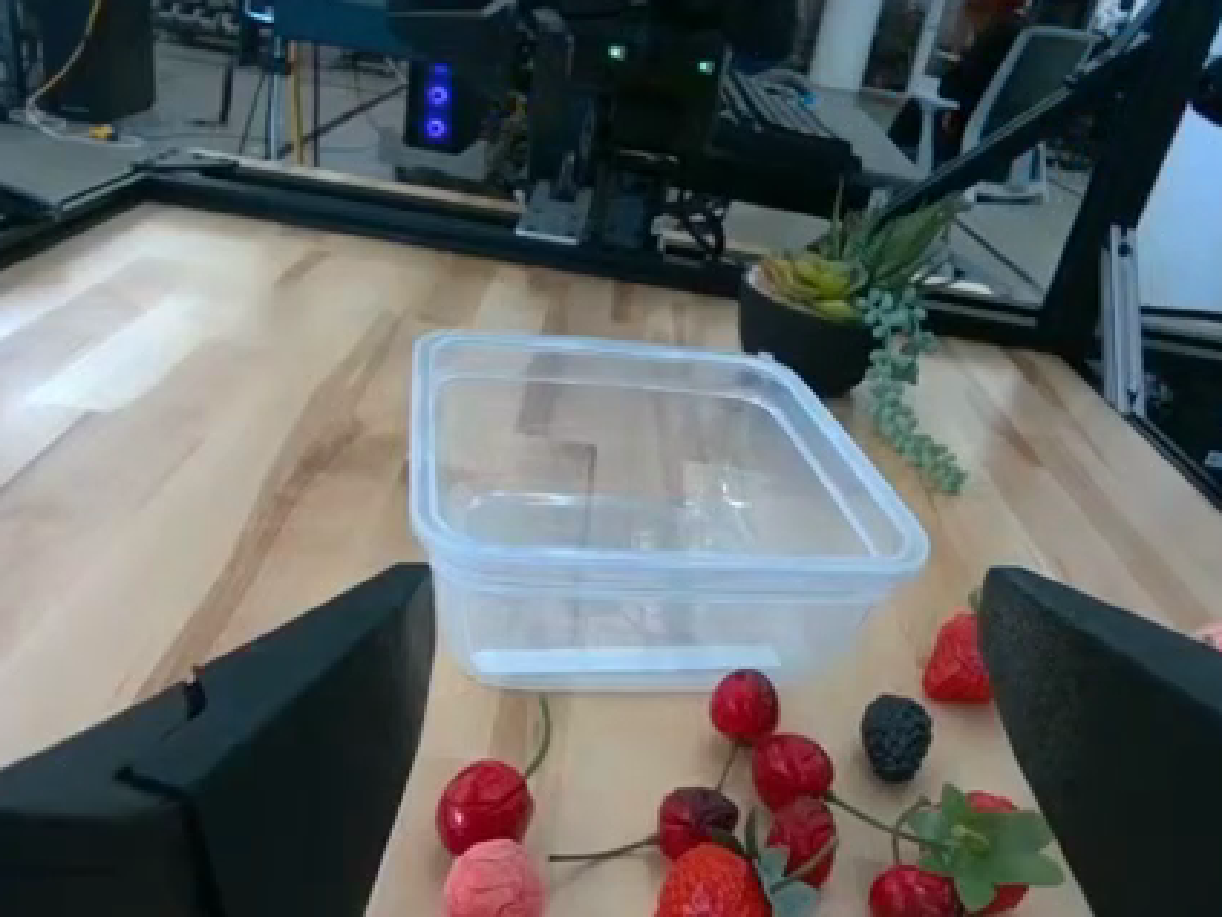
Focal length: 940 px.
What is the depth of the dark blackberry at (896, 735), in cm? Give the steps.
Real span ≈ 2.7 cm
Edges: (896, 696), (896, 782)
Apparent span = 782 − 696 = 86 px
Depth = focal length × real span / apparent span = 940 × 2.7 / 86 = 29.5 cm
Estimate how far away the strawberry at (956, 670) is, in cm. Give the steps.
Real span ≈ 3.1 cm
Edges: (956, 618), (956, 699)
Apparent span = 699 − 618 = 81 px
Depth = focal length × real span / apparent span = 940 × 3.1 / 81 = 36.0 cm
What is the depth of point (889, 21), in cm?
345.9
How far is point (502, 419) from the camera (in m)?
0.449
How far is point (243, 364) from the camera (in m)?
0.496
